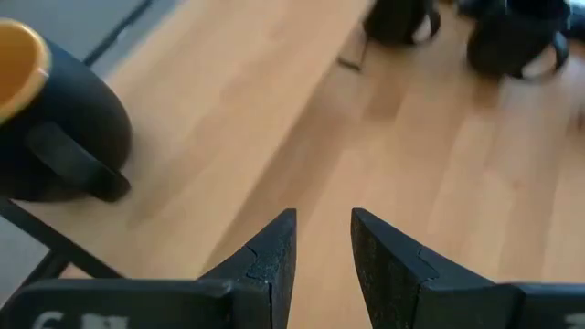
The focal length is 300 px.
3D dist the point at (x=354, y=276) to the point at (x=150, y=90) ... 30.7 centimeters.
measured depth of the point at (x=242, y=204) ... 24.3 centimeters.
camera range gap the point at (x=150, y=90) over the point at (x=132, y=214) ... 5.1 centimeters.
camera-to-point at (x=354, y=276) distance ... 35.7 centimeters.
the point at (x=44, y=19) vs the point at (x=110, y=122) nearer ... The point at (x=110, y=122).
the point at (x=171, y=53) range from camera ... 31.0 centimeters.
